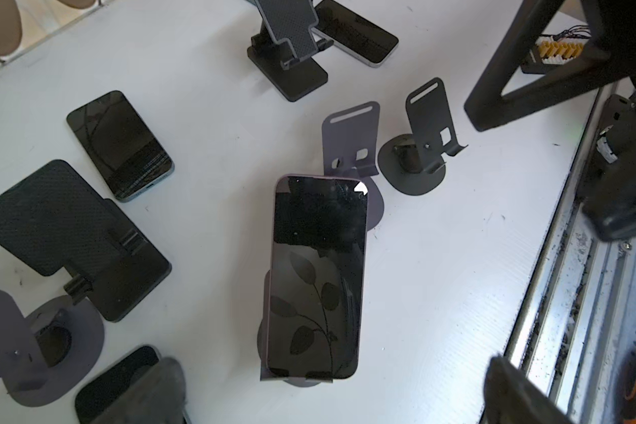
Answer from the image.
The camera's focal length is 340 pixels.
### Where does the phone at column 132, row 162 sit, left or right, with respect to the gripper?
Left.

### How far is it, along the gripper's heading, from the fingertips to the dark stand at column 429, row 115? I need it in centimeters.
28.7 centimeters.

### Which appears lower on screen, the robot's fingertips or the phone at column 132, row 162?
The robot's fingertips.

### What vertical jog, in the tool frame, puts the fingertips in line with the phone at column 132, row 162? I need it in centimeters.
Down 7.2 centimeters.

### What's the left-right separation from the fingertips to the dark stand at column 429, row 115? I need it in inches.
Right 3.9 inches.

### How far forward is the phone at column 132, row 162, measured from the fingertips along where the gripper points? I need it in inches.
11.9 inches.

